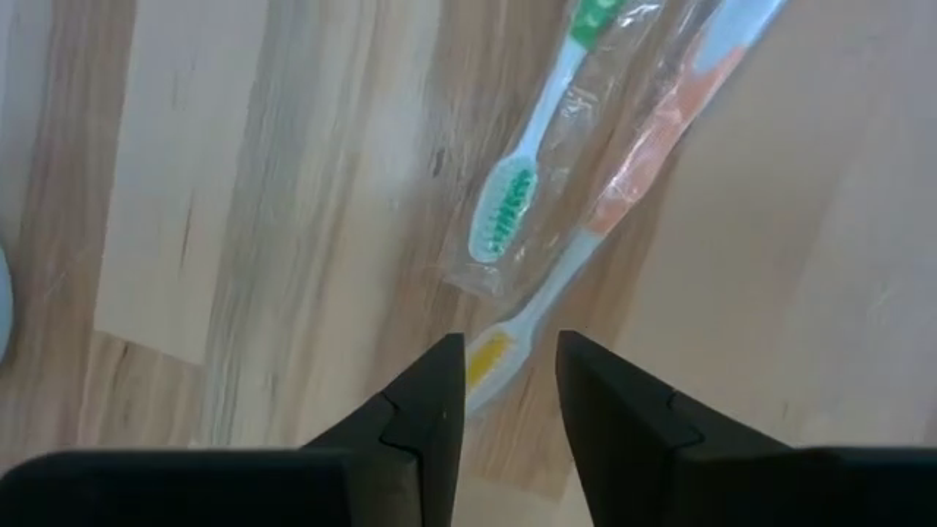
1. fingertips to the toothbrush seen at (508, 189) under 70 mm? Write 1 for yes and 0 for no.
1
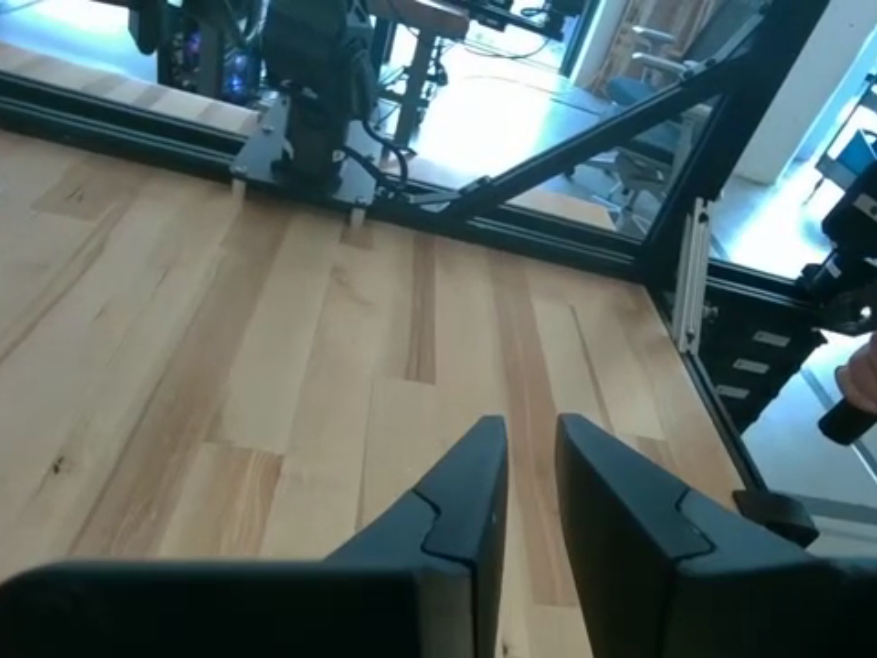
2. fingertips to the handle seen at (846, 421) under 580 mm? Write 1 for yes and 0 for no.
1
